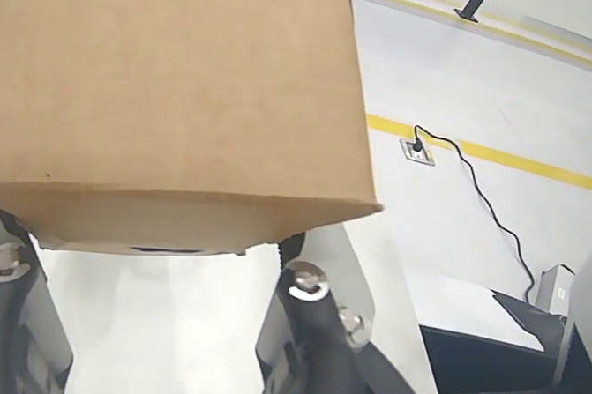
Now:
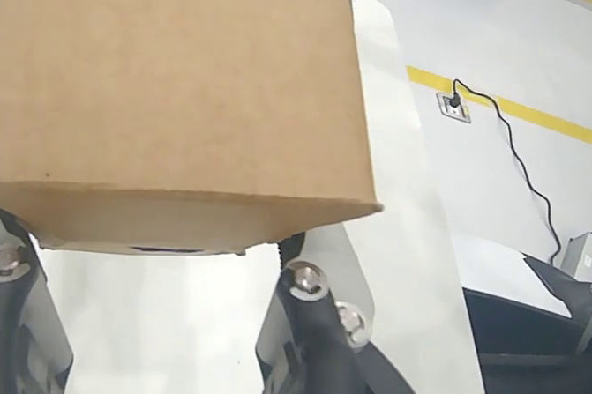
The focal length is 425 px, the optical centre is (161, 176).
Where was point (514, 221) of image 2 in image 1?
[484, 259]
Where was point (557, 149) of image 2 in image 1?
[520, 186]
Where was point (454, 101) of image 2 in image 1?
[417, 146]
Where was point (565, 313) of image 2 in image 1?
[537, 346]
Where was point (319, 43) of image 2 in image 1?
moved
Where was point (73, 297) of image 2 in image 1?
hidden
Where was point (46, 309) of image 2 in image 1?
on the gripper
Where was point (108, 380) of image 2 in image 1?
out of view
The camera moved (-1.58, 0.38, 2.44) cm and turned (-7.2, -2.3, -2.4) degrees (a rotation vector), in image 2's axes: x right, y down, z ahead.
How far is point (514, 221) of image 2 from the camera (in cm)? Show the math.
Match in image 1: (484, 259)
Lens distortion: too large to triangulate
Depth ≈ 129.5 cm
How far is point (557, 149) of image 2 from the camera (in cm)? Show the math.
Match in image 1: (520, 186)
Lens distortion: too large to triangulate
Depth ≈ 154.7 cm
